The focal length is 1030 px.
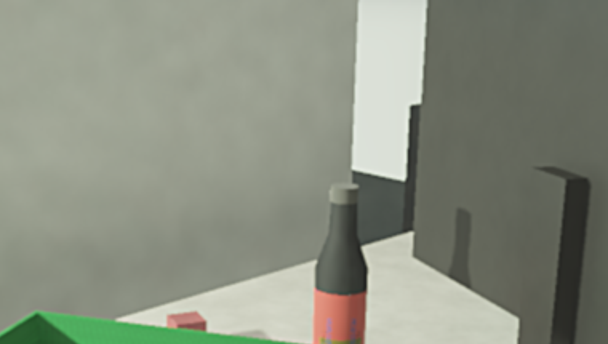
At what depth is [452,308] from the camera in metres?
1.43

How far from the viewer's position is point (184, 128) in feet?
5.53

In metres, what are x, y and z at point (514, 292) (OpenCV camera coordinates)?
(0.227, 0.129, 1.096)

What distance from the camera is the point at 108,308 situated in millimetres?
1628

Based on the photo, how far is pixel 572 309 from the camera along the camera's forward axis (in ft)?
3.27

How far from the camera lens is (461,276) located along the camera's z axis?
3.922 feet

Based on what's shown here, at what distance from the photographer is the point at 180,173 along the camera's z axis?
1692mm

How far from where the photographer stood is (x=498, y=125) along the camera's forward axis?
110.9 cm

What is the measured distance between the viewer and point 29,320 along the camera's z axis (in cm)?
115.1

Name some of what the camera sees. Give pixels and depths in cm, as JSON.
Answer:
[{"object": "bottle", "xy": [341, 277], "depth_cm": 111.7}]
